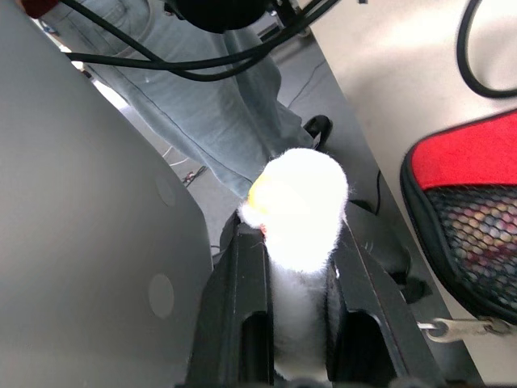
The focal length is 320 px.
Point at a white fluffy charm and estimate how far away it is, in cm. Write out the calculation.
Position in the image: (295, 202)
Opposite edges: (275, 369), (299, 149)
Size in pixels = sqrt((299 - 275)^2 + (369 - 149)^2) = 221 px
Real size: about 5.3 cm
Depth = focal length * real size / size in pixels = 320 * 5.3 / 221 = 7.7 cm
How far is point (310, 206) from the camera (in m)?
0.071
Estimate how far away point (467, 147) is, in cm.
18.4
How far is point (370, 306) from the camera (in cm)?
6.1
